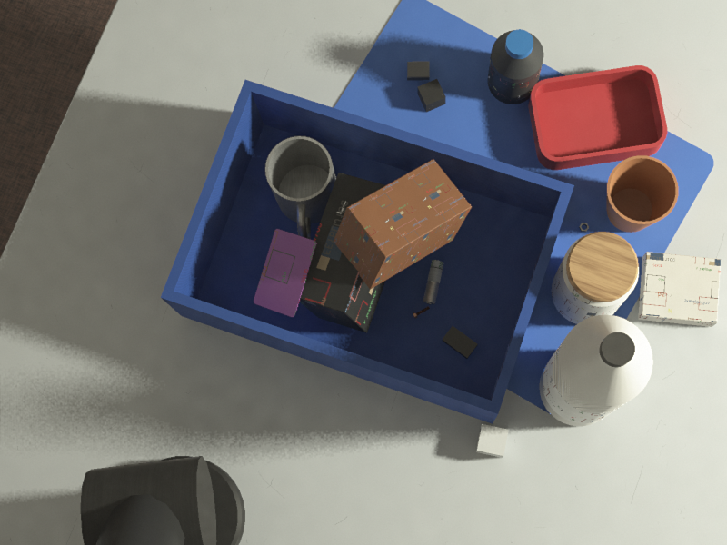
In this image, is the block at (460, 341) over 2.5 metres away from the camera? No
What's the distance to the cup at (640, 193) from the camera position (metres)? 1.49
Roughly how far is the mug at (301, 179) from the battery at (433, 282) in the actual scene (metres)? 0.20
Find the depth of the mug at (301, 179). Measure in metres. 1.51
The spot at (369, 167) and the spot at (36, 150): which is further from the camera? spot at (36, 150)
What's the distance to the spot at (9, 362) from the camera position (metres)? 1.49
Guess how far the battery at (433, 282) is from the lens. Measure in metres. 1.47
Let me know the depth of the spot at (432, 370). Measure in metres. 1.46
